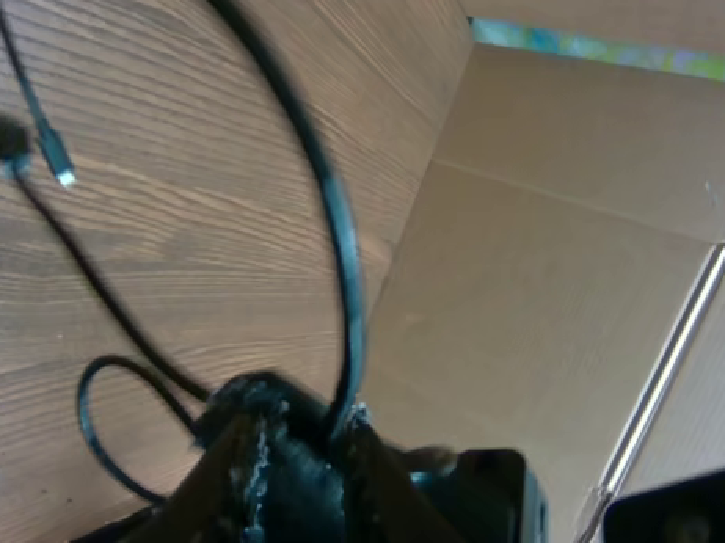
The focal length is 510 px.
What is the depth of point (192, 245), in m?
0.486
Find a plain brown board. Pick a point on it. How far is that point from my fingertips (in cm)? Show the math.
Where the fingertips would meet: at (302, 442), depth ≈ 9.5 cm
Plain brown board: at (628, 140), depth ≈ 75.3 cm
Ahead = object depth − fingertip depth = 75.3 − 9.5 = 65.8 cm
Right of the fingertips ≈ 47.8 cm
Down from the fingertips ≈ -21.4 cm
Distance = √(ahead² + right² + down²) = √(65.8² + 47.8² + (-21.4)²) = 84.1 cm
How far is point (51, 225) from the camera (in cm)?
36.1
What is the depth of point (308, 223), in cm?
64.3
